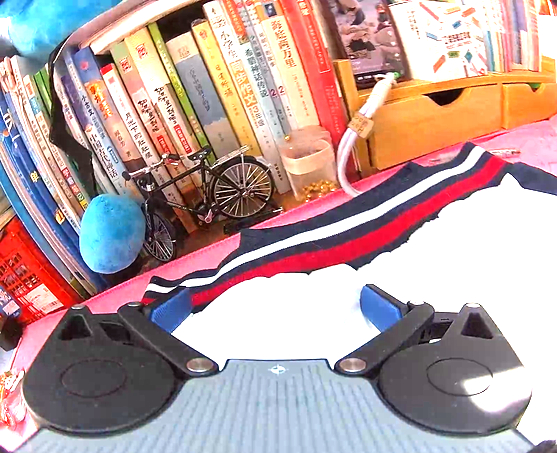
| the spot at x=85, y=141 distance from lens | 190 millimetres |
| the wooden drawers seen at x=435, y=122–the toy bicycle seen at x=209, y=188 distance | 255 millimetres |
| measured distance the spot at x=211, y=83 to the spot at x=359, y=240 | 206 millimetres |
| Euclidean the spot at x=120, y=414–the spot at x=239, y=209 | 240 millimetres |
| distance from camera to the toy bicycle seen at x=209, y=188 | 251 millimetres |
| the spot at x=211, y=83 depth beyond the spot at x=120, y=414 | 194 millimetres |
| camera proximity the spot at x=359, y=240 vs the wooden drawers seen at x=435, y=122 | the spot at x=359, y=240 |
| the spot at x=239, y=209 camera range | 269 millimetres |
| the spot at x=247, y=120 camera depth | 251 millimetres |
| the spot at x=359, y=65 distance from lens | 226 millimetres |
